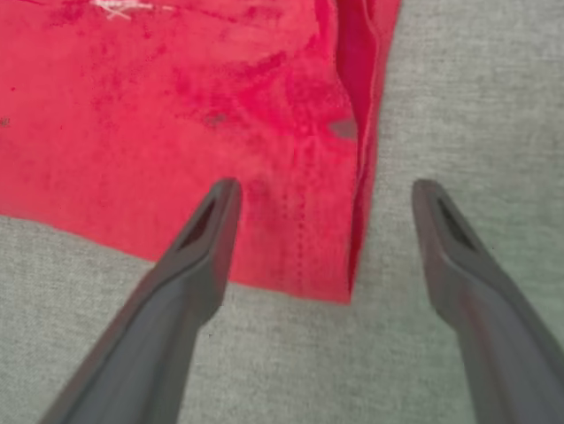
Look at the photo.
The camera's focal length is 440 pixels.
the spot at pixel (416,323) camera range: 12.0 cm
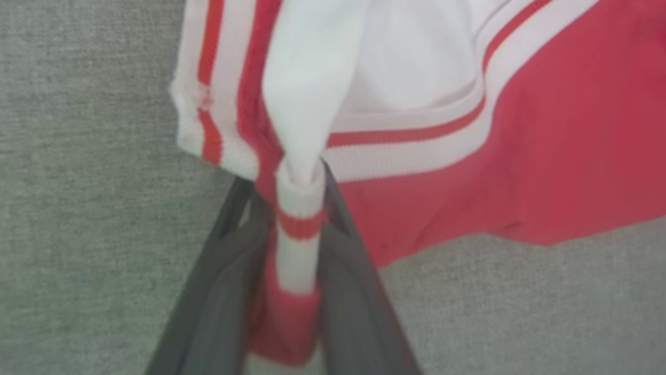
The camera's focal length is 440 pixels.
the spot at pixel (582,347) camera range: 18.1 cm
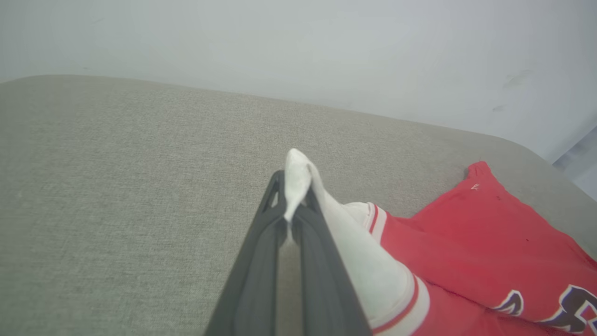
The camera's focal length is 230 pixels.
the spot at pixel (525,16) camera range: 51.6 cm
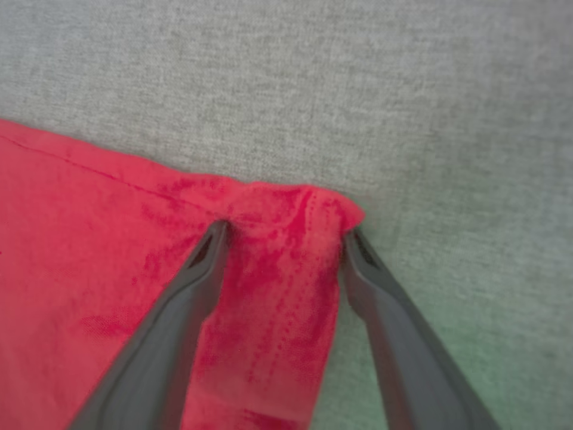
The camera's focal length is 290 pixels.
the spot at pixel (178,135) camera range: 10.4 cm
